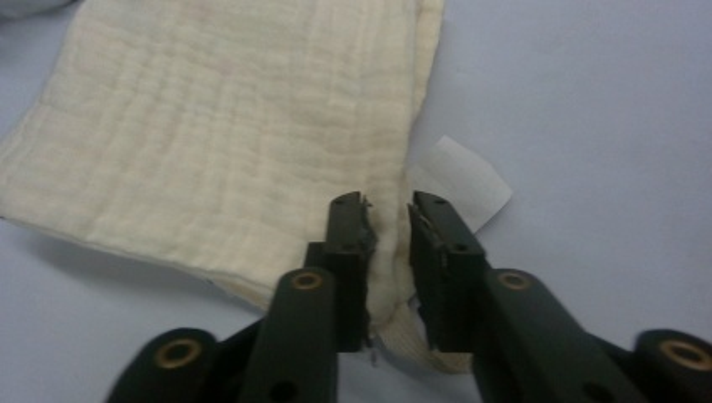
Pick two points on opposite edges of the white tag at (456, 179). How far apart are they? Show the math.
Physical size ~ 3.3 cm
Edges: (424, 156), (499, 210)
Apparent size = sqrt((499 - 424)**2 + (210 - 156)**2) = 92 px
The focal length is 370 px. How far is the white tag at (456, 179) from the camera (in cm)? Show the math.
Distance from the camera = focal length * physical size / apparent size = 370 * 3.3 / 92 = 13.3 cm
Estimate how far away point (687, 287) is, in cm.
11.0
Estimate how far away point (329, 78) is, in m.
0.148
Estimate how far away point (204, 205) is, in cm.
11.7
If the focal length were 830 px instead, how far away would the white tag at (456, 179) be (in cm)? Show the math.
Distance from the camera = focal length * physical size / apparent size = 830 * 3.3 / 92 = 29.8 cm
